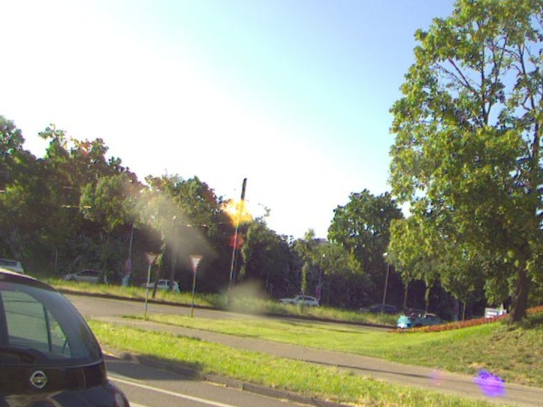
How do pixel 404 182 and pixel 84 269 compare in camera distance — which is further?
pixel 84 269

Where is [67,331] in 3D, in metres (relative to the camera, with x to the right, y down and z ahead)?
(-1.17, 0.72, 4.35)

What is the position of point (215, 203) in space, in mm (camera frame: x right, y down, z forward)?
(-5739, 84, 78418)

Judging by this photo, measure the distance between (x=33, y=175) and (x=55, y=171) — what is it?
6.98ft

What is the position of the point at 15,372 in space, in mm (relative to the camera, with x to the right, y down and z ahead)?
(-1295, 833, 3800)

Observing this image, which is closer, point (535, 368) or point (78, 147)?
point (535, 368)

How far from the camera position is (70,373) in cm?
413

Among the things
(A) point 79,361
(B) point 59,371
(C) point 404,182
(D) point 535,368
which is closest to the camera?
(B) point 59,371

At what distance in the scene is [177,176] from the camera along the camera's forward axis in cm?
4862

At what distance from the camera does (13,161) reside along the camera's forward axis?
8177cm

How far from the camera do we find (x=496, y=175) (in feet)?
65.1

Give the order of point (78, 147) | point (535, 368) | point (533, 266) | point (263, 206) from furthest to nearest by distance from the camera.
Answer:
point (78, 147) > point (263, 206) > point (533, 266) > point (535, 368)

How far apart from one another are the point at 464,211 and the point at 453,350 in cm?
446

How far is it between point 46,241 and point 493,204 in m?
61.7

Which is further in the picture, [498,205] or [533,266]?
[498,205]

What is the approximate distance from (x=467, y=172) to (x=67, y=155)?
64.1 meters

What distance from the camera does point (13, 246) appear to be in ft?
239

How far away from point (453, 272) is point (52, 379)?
3883cm

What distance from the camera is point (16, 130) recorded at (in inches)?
3059

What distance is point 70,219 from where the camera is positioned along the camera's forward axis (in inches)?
3007

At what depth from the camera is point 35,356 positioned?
4003mm

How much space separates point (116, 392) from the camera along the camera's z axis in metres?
4.41

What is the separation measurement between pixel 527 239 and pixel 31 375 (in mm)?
18927
